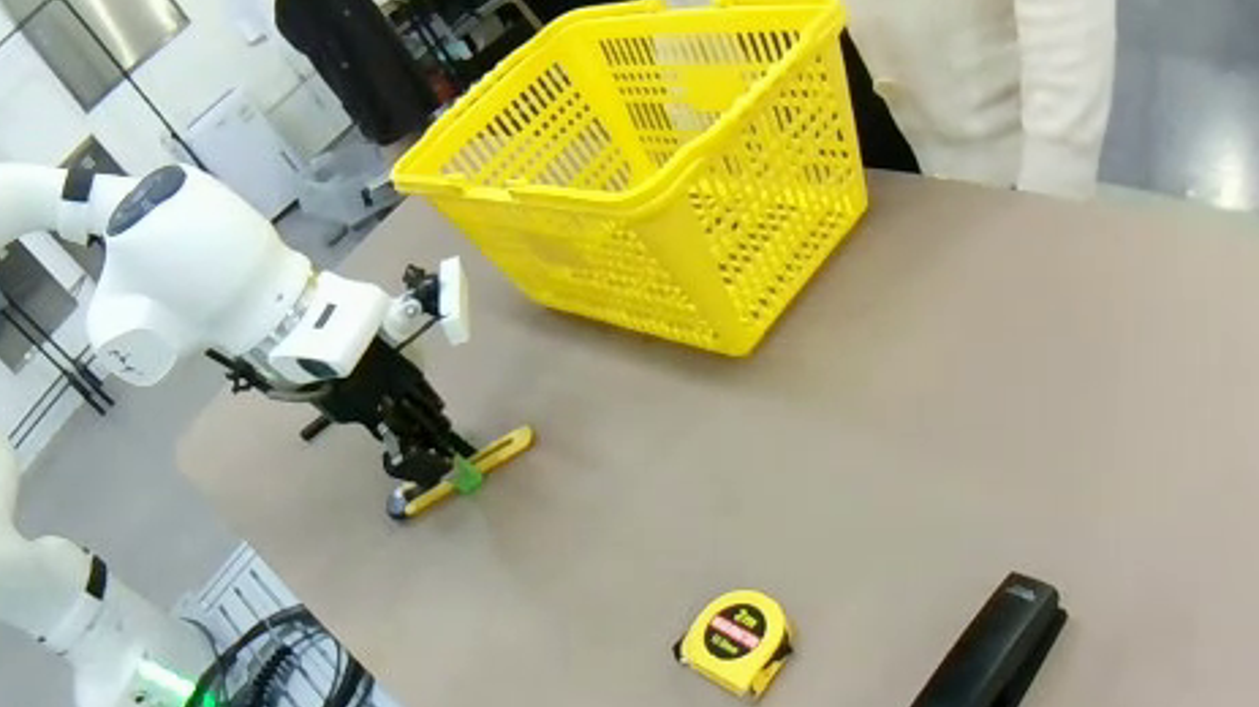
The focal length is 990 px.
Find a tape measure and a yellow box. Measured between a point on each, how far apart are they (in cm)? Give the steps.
Tape measure: at (738, 643), depth ~ 56.6 cm
Yellow box: at (591, 140), depth ~ 92.5 cm
Offset across the image ~ 44.7 cm
Depth offset = 92.5 - 56.6 = 35.9 cm
Distance = sqrt(offset across the image**2 + depth offset**2) = sqrt(44.7**2 + 35.9**2) = 57.3 cm
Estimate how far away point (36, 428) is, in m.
3.889
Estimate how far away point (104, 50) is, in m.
3.527
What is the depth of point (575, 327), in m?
0.881
